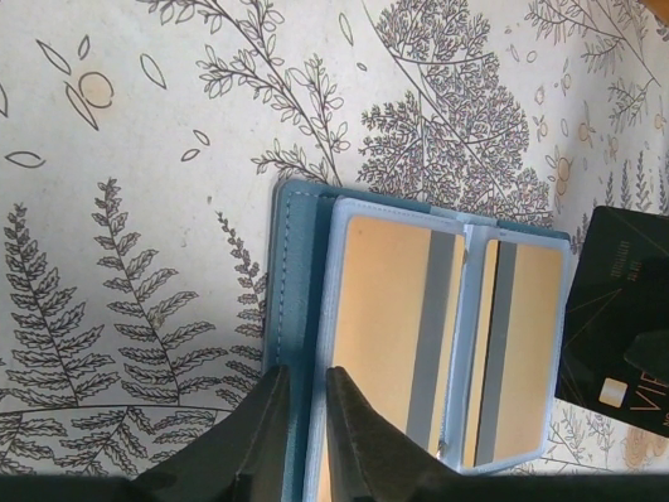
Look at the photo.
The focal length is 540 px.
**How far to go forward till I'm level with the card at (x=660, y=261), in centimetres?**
Looks like 6.8 centimetres.

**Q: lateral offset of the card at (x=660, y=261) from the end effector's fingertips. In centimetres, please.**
Probably 13.7 centimetres to the right.

